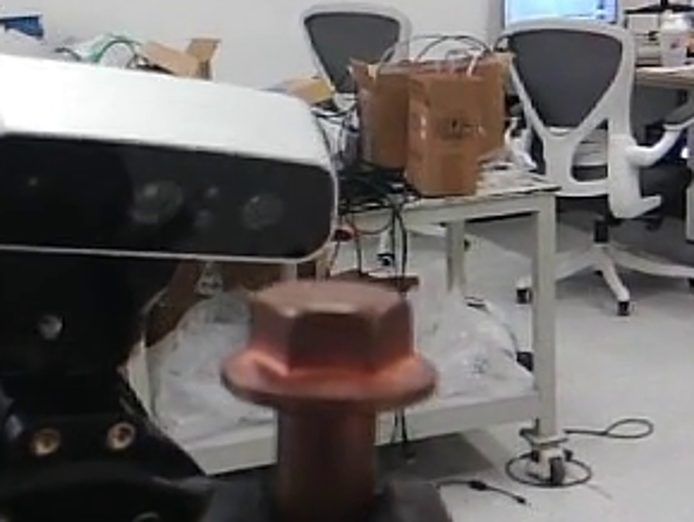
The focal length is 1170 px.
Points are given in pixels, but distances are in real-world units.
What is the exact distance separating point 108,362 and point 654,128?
3520 millimetres

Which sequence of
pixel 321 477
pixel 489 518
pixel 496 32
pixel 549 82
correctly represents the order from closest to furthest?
1. pixel 321 477
2. pixel 489 518
3. pixel 549 82
4. pixel 496 32

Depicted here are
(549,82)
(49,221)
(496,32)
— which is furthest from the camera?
(496,32)

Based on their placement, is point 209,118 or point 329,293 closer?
point 329,293

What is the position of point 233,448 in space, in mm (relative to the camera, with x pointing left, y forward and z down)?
(222, 2283, 367)

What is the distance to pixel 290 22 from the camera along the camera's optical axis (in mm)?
3937

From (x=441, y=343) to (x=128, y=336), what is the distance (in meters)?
2.401

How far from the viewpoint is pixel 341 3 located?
379.1 cm

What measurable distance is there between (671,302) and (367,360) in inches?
136.87

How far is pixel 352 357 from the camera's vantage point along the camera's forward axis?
0.353 feet

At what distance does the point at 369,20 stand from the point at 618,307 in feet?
3.861

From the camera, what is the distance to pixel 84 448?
0.169 meters

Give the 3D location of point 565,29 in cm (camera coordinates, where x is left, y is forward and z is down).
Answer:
(-61.7, 332.4, -65.2)

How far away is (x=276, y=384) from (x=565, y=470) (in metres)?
2.481

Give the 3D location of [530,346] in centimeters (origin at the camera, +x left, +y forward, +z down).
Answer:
(-43.9, 282.2, 20.4)

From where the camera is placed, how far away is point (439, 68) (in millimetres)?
2383

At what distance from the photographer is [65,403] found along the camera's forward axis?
0.170 meters

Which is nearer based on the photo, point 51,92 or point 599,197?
point 51,92

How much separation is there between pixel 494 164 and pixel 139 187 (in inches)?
93.45

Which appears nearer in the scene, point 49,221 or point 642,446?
point 49,221

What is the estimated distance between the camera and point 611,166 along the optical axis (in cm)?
334.5

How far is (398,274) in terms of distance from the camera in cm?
264.6

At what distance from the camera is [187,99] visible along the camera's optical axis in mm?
174
